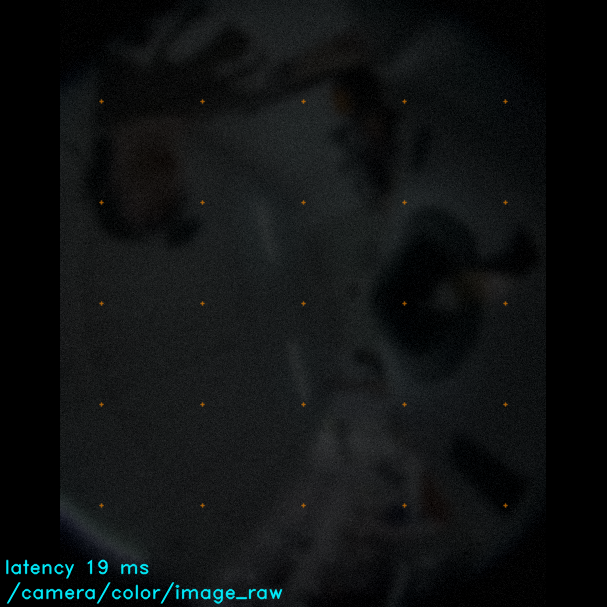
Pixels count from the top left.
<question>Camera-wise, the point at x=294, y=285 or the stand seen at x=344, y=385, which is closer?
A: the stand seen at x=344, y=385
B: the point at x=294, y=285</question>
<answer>A</answer>
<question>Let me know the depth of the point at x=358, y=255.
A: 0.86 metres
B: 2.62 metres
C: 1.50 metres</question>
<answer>B</answer>
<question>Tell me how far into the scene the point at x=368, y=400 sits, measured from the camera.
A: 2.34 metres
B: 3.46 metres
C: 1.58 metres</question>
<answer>B</answer>
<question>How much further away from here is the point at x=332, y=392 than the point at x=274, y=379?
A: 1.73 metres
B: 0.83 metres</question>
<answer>A</answer>
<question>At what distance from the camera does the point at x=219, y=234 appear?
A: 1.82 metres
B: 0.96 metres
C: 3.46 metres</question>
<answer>A</answer>
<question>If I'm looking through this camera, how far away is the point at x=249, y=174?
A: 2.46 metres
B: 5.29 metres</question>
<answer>A</answer>
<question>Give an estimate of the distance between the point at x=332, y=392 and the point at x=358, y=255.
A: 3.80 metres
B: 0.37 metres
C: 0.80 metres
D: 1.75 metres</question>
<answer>A</answer>
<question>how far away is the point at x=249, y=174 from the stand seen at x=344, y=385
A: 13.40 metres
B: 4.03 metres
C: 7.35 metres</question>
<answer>B</answer>
